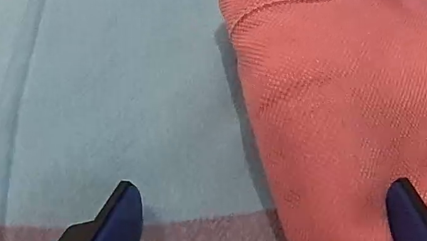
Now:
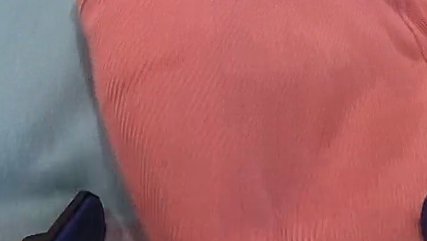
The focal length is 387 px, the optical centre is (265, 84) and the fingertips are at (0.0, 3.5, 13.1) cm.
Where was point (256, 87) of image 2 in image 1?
[382, 109]
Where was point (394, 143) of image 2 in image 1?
out of view
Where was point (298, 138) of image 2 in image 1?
[412, 155]
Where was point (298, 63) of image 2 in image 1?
[415, 92]
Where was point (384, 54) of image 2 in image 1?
out of view
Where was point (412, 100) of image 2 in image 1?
out of view
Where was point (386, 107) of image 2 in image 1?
out of view
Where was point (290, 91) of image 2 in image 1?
[407, 116]
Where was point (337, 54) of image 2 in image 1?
out of view
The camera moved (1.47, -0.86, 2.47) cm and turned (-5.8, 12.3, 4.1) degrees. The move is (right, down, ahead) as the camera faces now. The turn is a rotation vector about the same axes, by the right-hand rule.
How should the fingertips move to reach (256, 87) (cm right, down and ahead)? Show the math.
Same point in image 1: (382, 109)
Lens distortion: too large to triangulate
Depth ~ 11.1 cm
Right of the camera = (x - centre x) * depth / focal length = (256 - 265) * 11.1 / 387 = -0.3 cm
Down from the camera = (y - centre y) * depth / focal length = (87 - 84) * 11.1 / 387 = 0.1 cm
Offset = (right, down, depth) - fingertips = (-0.3, 0.1, 11.1) - (0.0, 3.5, 13.1) = (-0.3, -3.4, -2.0) cm
Between the fingers? no
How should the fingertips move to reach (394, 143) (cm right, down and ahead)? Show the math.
Same point in image 1: out of view, so can't triangulate
Depth ~ 12.8 cm
Right of the camera ~ 4.5 cm
Down from the camera ~ 2.0 cm
Offset = (right, down, depth) - fingertips = (4.5, 2.0, 12.8) - (0.0, 3.5, 13.1) = (4.5, -1.5, -0.3) cm
Between the fingers? maybe
